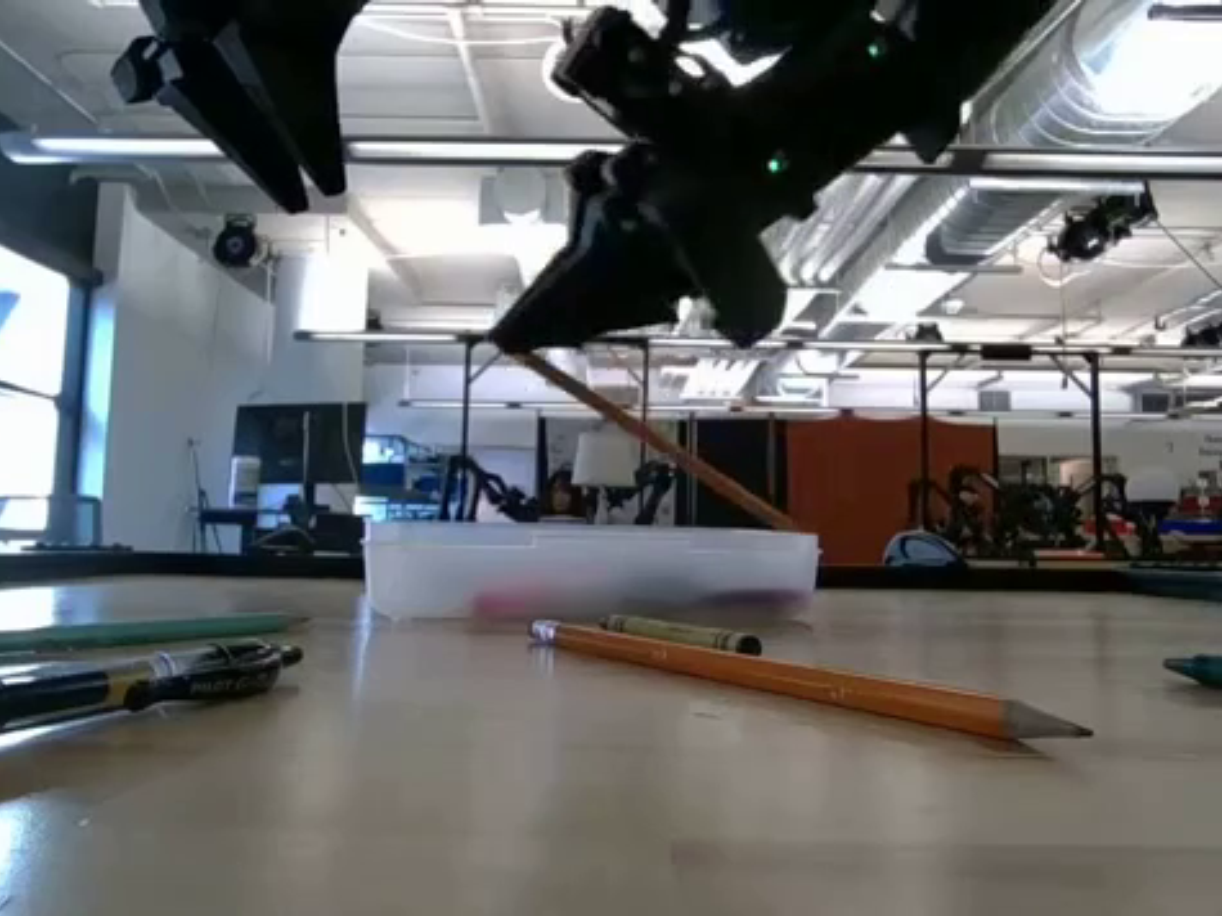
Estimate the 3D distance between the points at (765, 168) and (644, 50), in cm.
7.1
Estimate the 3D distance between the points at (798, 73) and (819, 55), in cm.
1.1
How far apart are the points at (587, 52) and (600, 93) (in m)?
0.02
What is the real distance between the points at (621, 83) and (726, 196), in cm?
7.5
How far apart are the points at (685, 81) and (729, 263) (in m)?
0.08
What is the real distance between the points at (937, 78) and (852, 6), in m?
0.05
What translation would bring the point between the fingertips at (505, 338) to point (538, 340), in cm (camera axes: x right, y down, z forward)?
1.5, 0.2, -0.5
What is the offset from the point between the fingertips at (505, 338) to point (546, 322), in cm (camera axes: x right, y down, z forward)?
1.9, -0.5, -0.9
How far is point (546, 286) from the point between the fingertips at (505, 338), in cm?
3.1
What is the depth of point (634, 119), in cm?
33.1
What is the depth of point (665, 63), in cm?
30.8
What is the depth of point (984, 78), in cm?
38.4
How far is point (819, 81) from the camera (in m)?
0.34
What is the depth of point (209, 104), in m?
0.39
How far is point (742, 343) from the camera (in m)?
0.30
